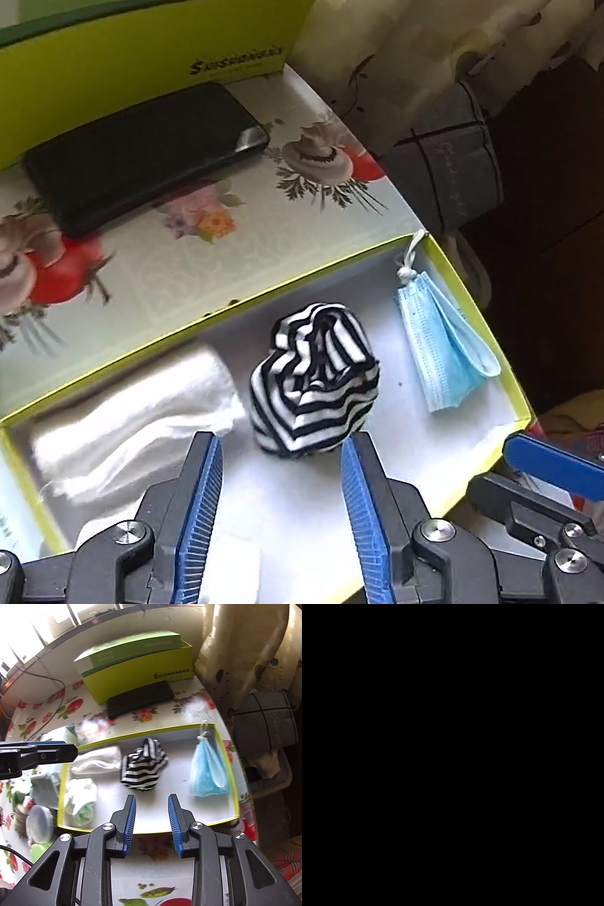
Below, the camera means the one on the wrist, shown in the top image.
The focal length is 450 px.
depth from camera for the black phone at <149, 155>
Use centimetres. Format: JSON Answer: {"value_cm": 27.1}
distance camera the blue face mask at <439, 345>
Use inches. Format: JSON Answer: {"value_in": 10.7}
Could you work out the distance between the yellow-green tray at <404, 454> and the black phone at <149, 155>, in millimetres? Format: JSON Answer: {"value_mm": 251}
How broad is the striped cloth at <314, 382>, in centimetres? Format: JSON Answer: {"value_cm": 6.7}
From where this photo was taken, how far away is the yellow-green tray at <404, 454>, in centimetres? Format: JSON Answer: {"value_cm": 26.6}
